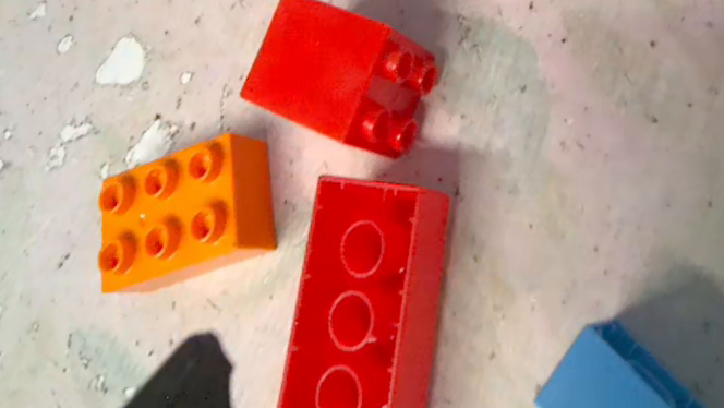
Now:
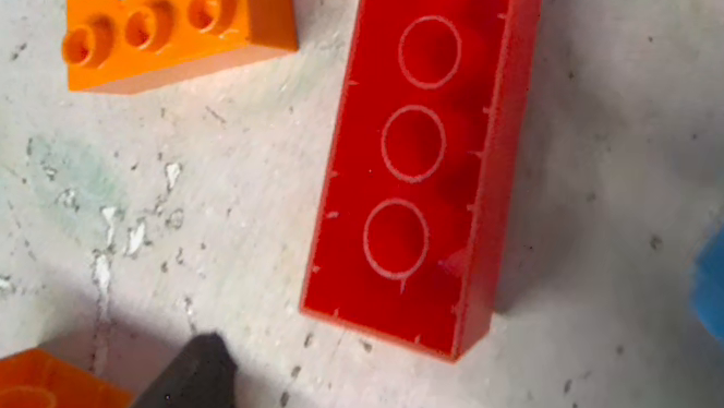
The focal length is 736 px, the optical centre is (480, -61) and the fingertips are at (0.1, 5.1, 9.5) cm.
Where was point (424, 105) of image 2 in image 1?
[359, 291]
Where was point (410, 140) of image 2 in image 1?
[349, 318]
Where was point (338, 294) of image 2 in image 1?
out of view
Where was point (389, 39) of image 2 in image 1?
[334, 241]
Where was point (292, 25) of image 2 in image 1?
[272, 229]
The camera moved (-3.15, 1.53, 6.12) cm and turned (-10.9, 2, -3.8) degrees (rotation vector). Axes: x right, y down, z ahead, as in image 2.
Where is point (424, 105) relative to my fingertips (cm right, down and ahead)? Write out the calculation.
In image 1: (359, 291)
Lens distortion: small
Corrected for the turn = (359, 291) rotated by (10.9, -2, 3.8) degrees = (324, 124)
Shift in x = 324 - 424 = -100 px
Pixels from centre = 324 - 480 = -156 px
Depth = (focal length * move right - pixels from centre * move ahead) / shift = (736 * (-3.15) - (-156) * 6.12) / (-100) = (-2318.4 - (-954.72)) / (-100) = -1363.68 / (-100) = 13.6 cm
Right of the camera ~ -1.0 cm
Down from the camera ~ 2.9 cm
Offset = (right, down, depth) - fingertips = (-1.0, 2.9, 13.6) - (0.1, 5.1, 9.5) = (-1.1, -2.2, 4.1) cm
Would closing now pinch that exact spot? no
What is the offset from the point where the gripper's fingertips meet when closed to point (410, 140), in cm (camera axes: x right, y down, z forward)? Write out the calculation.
In image 1: (349, 318)
Lens distortion: small
Corrected for the turn = (349, 318) rotated by (10.9, -2, 3.8) degrees = (314, 147)
Shift in x = 314 - 410 = -96 px
Pixels from centre = 314 - 480 = -166 px
Depth = (focal length * move right - pixels from centre * move ahead) / shift = (736 * (-3.15) - (-166) * 6.12) / (-96) = (-2318.4 - (-1015.92)) / (-96) = -1302.48 / (-96) = 13.6 cm
Right of the camera ~ -1.3 cm
Down from the camera ~ 3.4 cm
Offset = (right, down, depth) - fingertips = (-1.3, 3.4, 13.6) - (0.1, 5.1, 9.5) = (-1.4, -1.7, 4.1) cm
Would closing now pinch that exact spot? no
